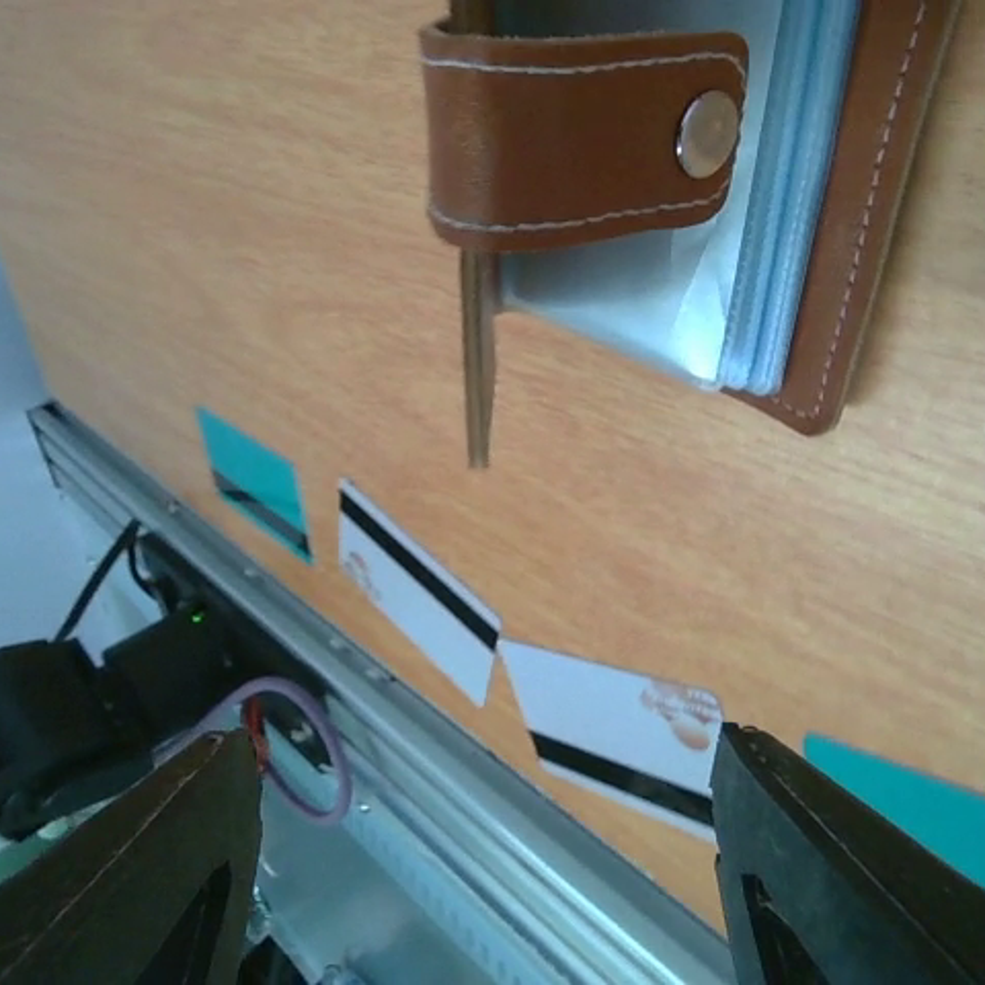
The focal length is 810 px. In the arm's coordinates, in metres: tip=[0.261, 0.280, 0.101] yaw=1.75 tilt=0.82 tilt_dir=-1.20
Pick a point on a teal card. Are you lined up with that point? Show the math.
Teal card: pixel (255, 481)
Spot straight below the gripper: (854, 479)
Offset right in the image: about -0.247 m
Offset up in the image: about -0.119 m
Image right, in the arm's axes = (cos(yaw), sin(yaw)) = (cos(1.75), sin(1.75)) = (-0.178, 0.984)
Image up, in the arm's axes = (-sin(yaw), cos(yaw)) = (-0.984, -0.178)
Move = offset right * image right + offset up * image up = -0.247 * (-0.178, 0.984) + (-0.119) * (-0.984, -0.178) = (0.161, -0.222) m
New position = tip + move = (0.261, 0.280) + (0.161, -0.222) = (0.422, 0.058) m
Length of the move = sqrt(0.161^2 + (-0.222)^2) = 0.274 m
Lined up (within 0.02 m)? 0.274 >= 0.02, so no
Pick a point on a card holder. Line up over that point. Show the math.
Card holder: pixel (721, 257)
Spot straight below the gripper: (854, 479)
Offset right in the image: about -0.027 m
Offset up in the image: about 0.038 m
Image right, in the arm's axes = (cos(yaw), sin(yaw)) = (cos(1.75), sin(1.75)) = (-0.178, 0.984)
Image up, in the arm's axes = (-sin(yaw), cos(yaw)) = (-0.984, -0.178)
Move = offset right * image right + offset up * image up = -0.027 * (-0.178, 0.984) + 0.038 * (-0.984, -0.178) = (-0.033, -0.033) m
New position = tip + move = (0.261, 0.280) + (-0.033, -0.033) = (0.228, 0.247) m
Length of the move = sqrt((-0.033)^2 + (-0.033)^2) = 0.047 m
Lined up before moving (within 0.02 m)? 0.047 >= 0.02, so no
